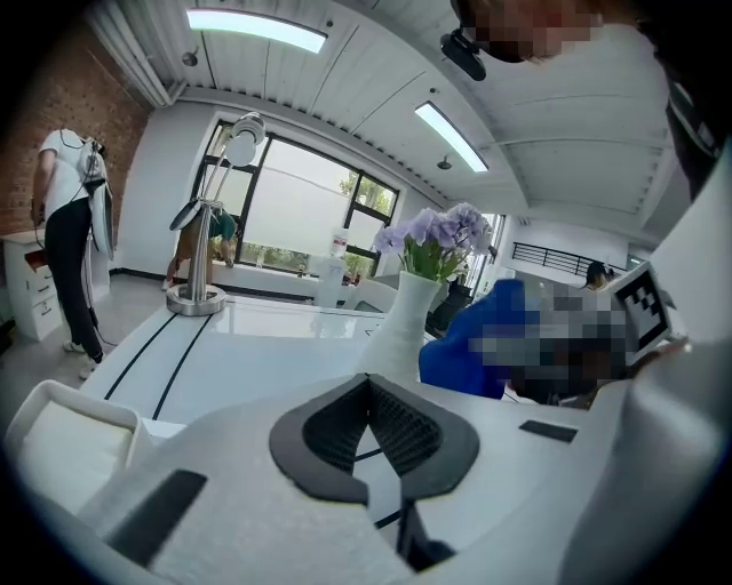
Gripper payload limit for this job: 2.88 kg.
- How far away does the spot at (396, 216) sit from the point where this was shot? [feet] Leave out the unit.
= 11.0
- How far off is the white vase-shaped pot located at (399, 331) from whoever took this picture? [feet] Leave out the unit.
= 0.8
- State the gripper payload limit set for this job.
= 2.88 kg.
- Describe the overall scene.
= A gripper with dark, textured jaws is held over a white table in a bright room with a corrugated white ceiling, a brick wall and large windows. A metal desk lamp and a vase of flowers stand on the table. Several people are around the room, and parts of the image are pixelated.
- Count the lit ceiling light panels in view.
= Two.
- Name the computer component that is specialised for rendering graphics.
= The GPU (graphics processing unit).
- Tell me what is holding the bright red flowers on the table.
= The flowers are light purple, not red; a white vase holds them.
